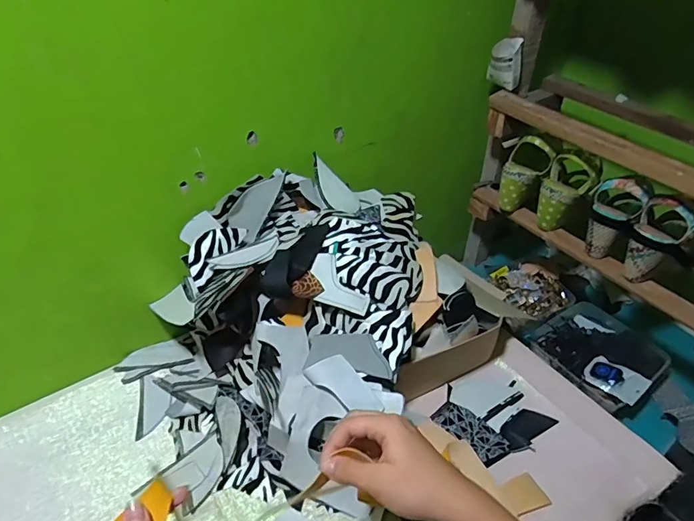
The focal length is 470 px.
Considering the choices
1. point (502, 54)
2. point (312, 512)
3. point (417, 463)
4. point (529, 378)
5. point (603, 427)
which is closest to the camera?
point (417, 463)

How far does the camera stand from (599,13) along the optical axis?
1.058 meters

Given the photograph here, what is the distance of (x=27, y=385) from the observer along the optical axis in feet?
2.295

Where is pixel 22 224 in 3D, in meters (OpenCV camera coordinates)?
(-0.393, -0.044, 0.599)

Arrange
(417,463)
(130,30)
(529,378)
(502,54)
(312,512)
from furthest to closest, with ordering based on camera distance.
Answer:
(502,54) → (529,378) → (312,512) → (130,30) → (417,463)

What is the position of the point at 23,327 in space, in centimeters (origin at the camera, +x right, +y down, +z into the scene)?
(-43.5, 9.1, 66.5)

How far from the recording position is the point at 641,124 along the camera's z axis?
31.68 inches

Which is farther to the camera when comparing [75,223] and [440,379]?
[440,379]

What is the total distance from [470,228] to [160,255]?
68.7 cm

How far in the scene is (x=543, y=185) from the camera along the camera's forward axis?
2.650 feet

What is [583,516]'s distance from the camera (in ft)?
1.915

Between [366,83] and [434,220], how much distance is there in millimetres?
371

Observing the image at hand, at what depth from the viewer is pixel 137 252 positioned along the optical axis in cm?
69.2

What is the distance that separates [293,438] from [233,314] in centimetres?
17.3

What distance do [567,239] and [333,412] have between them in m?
0.530

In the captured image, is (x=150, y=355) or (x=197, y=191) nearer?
(x=197, y=191)

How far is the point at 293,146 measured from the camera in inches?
28.69

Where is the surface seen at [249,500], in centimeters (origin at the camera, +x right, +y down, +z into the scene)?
(-12.1, 30.3, 59.9)

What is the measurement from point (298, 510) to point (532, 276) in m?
0.698

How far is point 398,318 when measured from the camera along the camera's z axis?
60.5 cm

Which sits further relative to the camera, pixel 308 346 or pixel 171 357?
pixel 171 357

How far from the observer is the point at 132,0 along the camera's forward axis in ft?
1.670

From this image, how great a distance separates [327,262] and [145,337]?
1.136ft
